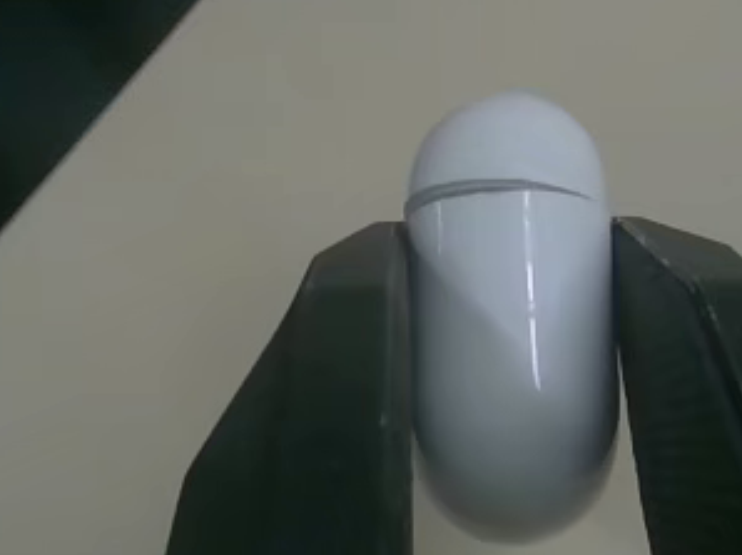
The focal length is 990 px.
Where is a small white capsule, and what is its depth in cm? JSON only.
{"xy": [516, 332], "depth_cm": 8.5}
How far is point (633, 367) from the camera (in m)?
0.086
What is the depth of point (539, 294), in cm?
8.6
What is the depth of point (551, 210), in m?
0.090
